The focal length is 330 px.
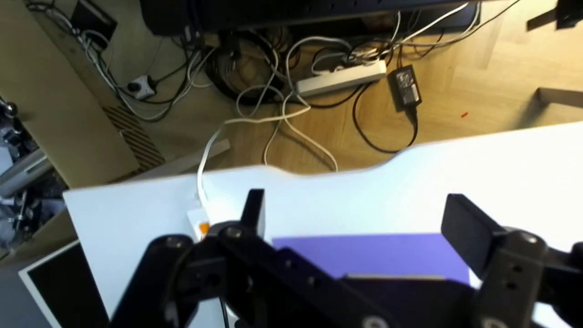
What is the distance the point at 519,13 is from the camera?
1.029 m

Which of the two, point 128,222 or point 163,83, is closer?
point 128,222

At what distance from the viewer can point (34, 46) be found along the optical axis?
1.183 meters

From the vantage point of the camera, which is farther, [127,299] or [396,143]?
[396,143]

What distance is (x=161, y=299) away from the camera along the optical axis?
8.4 centimetres

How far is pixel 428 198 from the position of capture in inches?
20.79

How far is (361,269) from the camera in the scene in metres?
0.587

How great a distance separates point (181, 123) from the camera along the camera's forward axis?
1.432 metres

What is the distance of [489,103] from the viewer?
1.108 m

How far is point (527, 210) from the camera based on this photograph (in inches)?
19.49

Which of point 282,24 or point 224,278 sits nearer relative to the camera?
point 224,278

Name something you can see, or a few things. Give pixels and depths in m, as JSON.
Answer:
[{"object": "table", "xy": [524, 177], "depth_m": 0.486}]

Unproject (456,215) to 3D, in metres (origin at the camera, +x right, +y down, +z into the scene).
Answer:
(0.072, 0.022, 0.148)

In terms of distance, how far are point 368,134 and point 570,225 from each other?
0.787 metres

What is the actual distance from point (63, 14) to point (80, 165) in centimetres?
76.1

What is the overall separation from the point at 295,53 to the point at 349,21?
21.6 cm

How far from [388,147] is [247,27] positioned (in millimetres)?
866

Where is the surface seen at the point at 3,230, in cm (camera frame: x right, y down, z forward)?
(-101.9, 22.6, 117.9)
